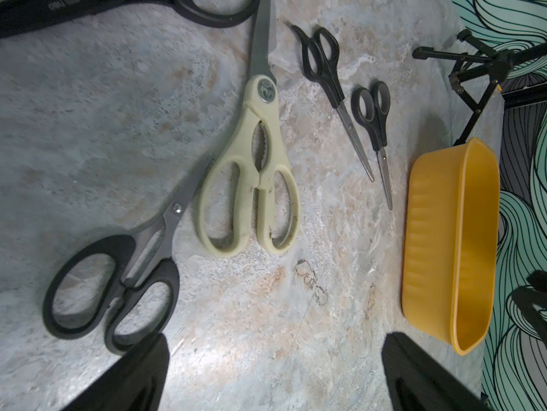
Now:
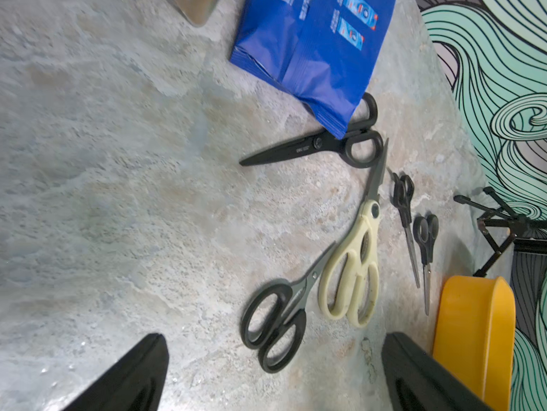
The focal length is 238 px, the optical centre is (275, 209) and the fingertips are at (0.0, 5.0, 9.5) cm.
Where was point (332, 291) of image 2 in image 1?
[224, 220]
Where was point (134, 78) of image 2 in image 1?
out of view
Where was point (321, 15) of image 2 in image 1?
out of view
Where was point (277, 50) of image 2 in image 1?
out of view
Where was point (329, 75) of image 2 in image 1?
out of view
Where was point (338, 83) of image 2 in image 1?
out of view
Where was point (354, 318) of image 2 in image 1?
[267, 245]
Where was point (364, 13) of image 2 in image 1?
out of view
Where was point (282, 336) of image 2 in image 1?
[141, 302]
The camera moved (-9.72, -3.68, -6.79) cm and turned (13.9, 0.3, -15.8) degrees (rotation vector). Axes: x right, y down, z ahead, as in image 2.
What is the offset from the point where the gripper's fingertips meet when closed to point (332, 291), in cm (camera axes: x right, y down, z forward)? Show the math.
In image 1: (224, 220)
Lens distortion: small
With the camera's turn undone = (224, 220) rotated by (-13.9, -0.3, 15.8) degrees = (212, 264)
Parallax in x = 212 - 332 = -120 px
Pixels from centre = 212 - 275 = -63 px
Depth = (focal length * move right - pixels from centre * move ahead) / parallax = (238 * (-9.72) - (-63) * (-6.79)) / (-120) = (-2313.36 - 427.77) / (-120) = -2741.13 / (-120) = 22.8 cm
Right of the camera ~ 5.5 cm
Down from the camera ~ 7.3 cm
Offset = (right, down, depth) - fingertips = (5.5, 7.3, 22.8) - (0.0, 5.0, 9.5) = (5.5, 2.3, 13.3) cm
Is that point where the fingertips would close? no
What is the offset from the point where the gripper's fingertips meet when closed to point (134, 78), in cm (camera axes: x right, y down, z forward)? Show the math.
In image 1: out of view, so can't triangulate
Depth ~ 13.3 cm
Right of the camera ~ -7.9 cm
Down from the camera ~ -6.9 cm
Offset = (right, down, depth) - fingertips = (-7.9, -6.9, 13.3) - (0.0, 5.0, 9.5) = (-7.9, -11.9, 3.8) cm
Is that point where the fingertips would close? no
